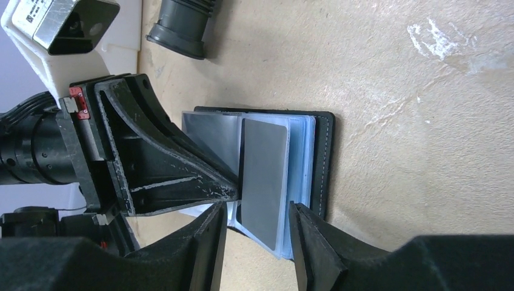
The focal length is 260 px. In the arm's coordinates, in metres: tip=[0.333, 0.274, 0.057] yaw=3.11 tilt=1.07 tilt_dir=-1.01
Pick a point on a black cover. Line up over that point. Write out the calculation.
Black cover: at (325, 118)
Where the gripper would land: (292, 190)
Error right in the image ≈ 0.021 m
Error up in the image ≈ 0.045 m
Image right, in the arm's axes = (cos(yaw), sin(yaw)) = (cos(3.11), sin(3.11)) = (-1.000, 0.032)
Image up, in the arm's axes = (-sin(yaw), cos(yaw)) = (-0.032, -1.000)
Move = error right × image right + error up × image up = 0.021 × (-1.000, 0.032) + 0.045 × (-0.032, -1.000) = (-0.022, -0.044) m
Target = tip + move = (0.333, 0.274) + (-0.022, -0.044) = (0.311, 0.230) m
Distance to move = √((-0.022)² + (-0.044)²) = 0.049 m
Lined up before the move (within 0.02 m)? 0.049 ≥ 0.02, so no
